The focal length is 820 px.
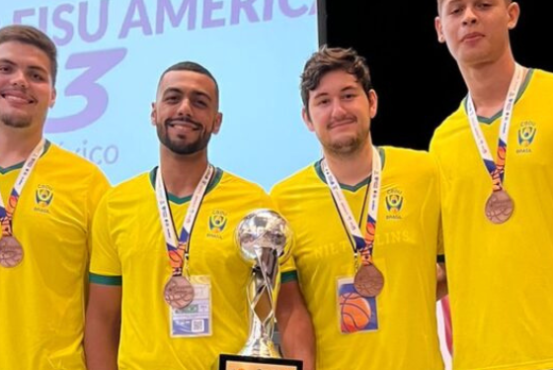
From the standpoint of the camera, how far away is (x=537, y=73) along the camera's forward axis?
2.06 meters

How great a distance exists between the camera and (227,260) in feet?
6.95

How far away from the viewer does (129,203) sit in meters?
2.22

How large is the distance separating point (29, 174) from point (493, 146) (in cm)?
125

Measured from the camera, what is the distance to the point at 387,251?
80.4 inches

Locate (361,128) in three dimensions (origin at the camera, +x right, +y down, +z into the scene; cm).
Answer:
(22, -15, 213)

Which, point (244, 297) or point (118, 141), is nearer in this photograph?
point (244, 297)

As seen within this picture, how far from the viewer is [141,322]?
2.12 m

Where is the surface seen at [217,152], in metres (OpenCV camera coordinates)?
(-0.25, -0.14, 3.54)

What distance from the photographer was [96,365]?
2.21 metres

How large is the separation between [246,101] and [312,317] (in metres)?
1.62

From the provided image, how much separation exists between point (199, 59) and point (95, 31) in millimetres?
490

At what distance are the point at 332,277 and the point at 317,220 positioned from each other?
16 centimetres

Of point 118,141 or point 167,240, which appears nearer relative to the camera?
point 167,240

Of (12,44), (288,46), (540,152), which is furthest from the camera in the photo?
(288,46)

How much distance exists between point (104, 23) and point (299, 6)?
0.86m

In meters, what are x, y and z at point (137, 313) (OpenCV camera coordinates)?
(-0.36, 0.33, 2.13)

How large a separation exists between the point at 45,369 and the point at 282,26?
1887mm

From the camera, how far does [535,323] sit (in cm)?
187

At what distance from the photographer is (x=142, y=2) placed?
144 inches

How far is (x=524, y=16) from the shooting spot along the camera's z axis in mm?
3670

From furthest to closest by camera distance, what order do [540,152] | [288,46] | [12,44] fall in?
1. [288,46]
2. [12,44]
3. [540,152]

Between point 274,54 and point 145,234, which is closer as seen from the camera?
point 145,234
